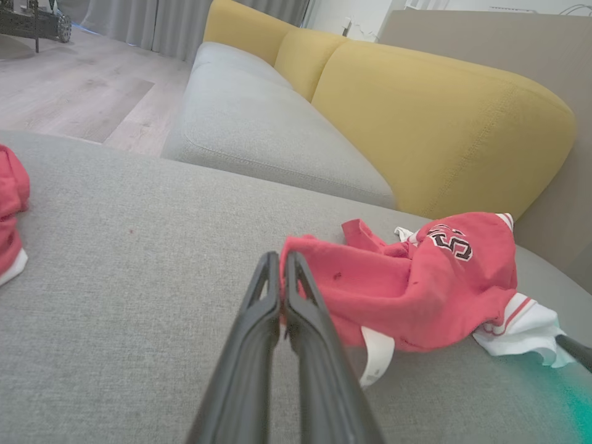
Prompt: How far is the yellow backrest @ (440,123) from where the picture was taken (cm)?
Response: approximately 73.1 cm

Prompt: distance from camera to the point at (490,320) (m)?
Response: approximately 0.280 m

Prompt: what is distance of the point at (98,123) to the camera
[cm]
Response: approximately 117.2 cm

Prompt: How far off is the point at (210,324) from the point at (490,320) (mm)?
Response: approximately 246 mm

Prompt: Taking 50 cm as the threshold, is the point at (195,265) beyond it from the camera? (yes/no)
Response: no

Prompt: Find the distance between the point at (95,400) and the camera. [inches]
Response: approximately 5.9 in

